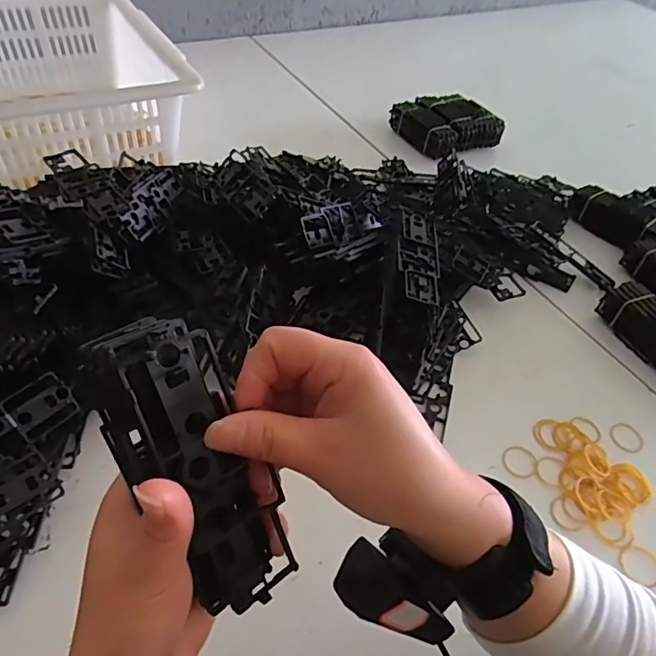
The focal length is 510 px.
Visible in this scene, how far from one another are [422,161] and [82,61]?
578 mm

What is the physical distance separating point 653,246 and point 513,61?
0.990 metres

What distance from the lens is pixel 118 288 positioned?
470mm

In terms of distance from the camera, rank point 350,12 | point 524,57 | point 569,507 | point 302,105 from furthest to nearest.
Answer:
point 524,57
point 350,12
point 302,105
point 569,507

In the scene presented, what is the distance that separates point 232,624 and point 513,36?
1500mm

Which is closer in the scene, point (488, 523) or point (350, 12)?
point (488, 523)

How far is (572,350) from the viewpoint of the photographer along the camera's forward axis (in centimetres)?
55.4

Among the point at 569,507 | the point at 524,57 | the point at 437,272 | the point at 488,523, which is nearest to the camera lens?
the point at 488,523

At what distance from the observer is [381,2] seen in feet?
4.063

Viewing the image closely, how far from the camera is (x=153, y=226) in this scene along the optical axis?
1.718 ft

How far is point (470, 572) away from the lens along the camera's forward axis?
234 millimetres

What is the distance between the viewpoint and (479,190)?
685 mm

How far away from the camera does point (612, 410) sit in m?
0.533

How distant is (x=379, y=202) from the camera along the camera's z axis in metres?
0.601

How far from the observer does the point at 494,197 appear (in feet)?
2.206

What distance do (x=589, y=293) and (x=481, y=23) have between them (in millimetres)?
1030

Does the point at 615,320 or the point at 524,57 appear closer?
the point at 615,320

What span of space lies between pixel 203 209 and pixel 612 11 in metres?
1.267

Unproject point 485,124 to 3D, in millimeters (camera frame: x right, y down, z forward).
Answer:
(251, -325, 813)

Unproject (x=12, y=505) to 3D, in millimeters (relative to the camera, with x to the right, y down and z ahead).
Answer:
(-217, 122, 351)

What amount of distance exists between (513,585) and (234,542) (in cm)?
12.7

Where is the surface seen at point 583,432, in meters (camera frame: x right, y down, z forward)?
(0.238, 0.097, 0.475)

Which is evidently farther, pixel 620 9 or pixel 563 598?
pixel 620 9
